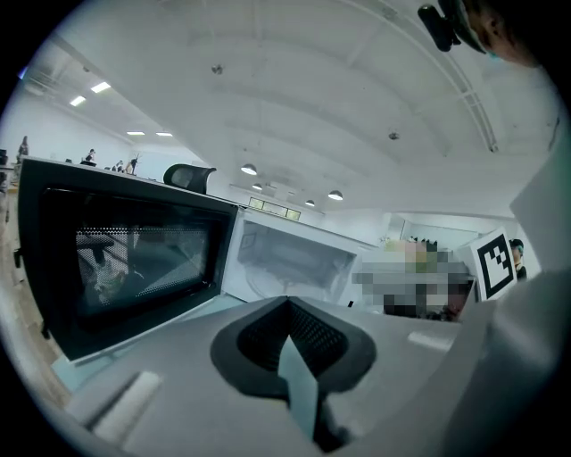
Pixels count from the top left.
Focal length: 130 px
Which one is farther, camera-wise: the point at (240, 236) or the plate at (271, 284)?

I think the plate at (271, 284).

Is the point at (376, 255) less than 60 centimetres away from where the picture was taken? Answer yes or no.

Yes.

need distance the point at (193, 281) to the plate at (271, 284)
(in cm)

Somewhere around 22.3 centimetres.

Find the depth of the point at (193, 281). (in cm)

That's 24.0 centimetres.

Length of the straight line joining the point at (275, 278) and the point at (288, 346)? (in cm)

My estimate is 22.6 centimetres.

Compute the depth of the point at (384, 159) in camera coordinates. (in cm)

Roughly 234.1 centimetres.

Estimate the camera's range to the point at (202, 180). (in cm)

Depth: 56.5 centimetres.

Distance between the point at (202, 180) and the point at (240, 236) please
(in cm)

~45.4 centimetres

